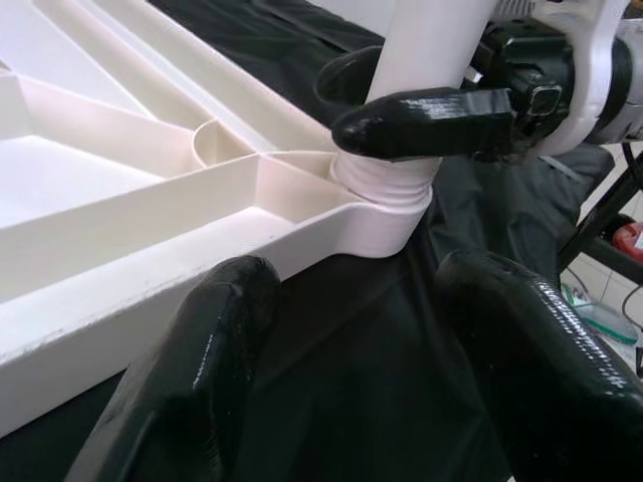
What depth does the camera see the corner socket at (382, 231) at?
about 0.204 m
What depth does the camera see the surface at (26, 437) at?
about 0.111 m
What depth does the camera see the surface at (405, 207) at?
about 0.198 m
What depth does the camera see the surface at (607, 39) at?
about 0.148 m
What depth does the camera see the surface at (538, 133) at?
about 0.156 m
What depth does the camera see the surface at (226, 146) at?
about 0.223 m
